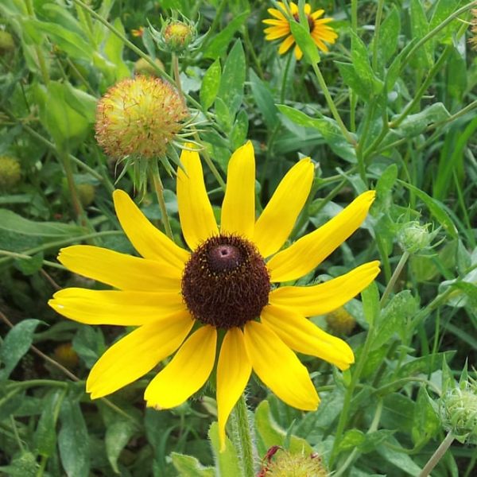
**Would you mind estimating how wide the yellow petal at (114, 305) is, in mm?**
7 millimeters

**Does the yellow daisy-like flower at (219, 292) fit in 100 millimeters of space side to side?
(A) No
(B) Yes**
B

**Which is further off, the green stem at (350, 395) or the flower disk florets at (226, 282)?
(A) the flower disk florets
(B) the green stem**
B

**Is the breadth of the flower disk florets at (226, 282) smaller than 29 millimeters?
(A) No
(B) Yes**
B

**What's the 3D distance the yellow petal at (114, 305) to the flower disk florets at (226, 282)?
(A) 52 millimeters
(B) 25 millimeters**
B

